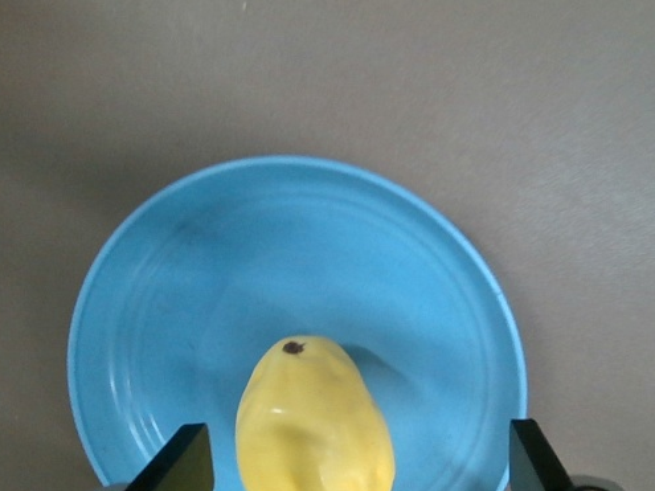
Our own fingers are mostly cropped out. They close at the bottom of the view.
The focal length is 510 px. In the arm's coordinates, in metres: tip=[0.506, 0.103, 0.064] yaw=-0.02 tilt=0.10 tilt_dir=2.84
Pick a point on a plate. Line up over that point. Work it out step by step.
Plate: at (256, 252)
Spot straight below the gripper: (368, 450)
Gap right in the image ≈ -0.053 m
Gap up in the image ≈ 0.071 m
Image right, in the arm's axes = (cos(yaw), sin(yaw)) = (cos(-0.02), sin(-0.02)) = (1.000, -0.020)
Image up, in the arm's axes = (-sin(yaw), cos(yaw)) = (0.020, 1.000)
Move = gap right · image right + gap up · image up = -0.053 · (1.000, -0.020) + 0.071 · (0.020, 1.000) = (-0.052, 0.072) m
New position = tip + move = (0.506, 0.103) + (-0.052, 0.072) = (0.454, 0.175) m
Distance to move = √((-0.052)² + 0.072²) = 0.089 m
Lined up already (within 0.02 m)? 0.089 ≥ 0.02, so no
